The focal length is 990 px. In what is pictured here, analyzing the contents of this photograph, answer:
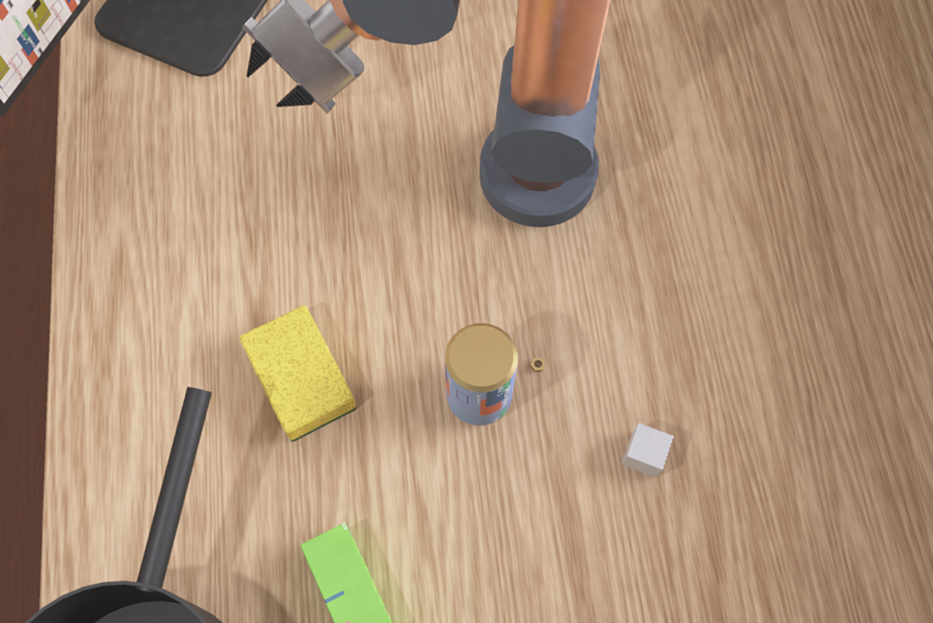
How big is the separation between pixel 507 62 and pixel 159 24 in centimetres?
45.1

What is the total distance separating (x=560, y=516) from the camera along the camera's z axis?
0.955 m

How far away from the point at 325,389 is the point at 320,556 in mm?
161

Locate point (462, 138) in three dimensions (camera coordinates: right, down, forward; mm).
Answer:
(-5, -194, 1112)

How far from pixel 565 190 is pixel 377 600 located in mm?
460

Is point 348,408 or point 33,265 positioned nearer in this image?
point 348,408

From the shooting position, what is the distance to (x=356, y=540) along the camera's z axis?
37.23 inches

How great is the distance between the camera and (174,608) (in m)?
0.918

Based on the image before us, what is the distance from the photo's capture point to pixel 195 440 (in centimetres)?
84.6

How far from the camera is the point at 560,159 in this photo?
3.123 ft

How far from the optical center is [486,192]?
1.065 meters

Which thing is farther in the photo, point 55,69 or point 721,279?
point 55,69

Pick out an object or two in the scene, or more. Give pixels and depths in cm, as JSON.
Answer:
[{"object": "sponge", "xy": [298, 373], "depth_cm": 96.9}]

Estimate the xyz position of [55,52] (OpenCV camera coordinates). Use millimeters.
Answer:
(-807, -507, 1936)

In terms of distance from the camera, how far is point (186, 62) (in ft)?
3.726

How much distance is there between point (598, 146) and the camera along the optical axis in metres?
1.109

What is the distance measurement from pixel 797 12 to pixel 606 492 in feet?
2.071

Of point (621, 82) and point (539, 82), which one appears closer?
point (539, 82)
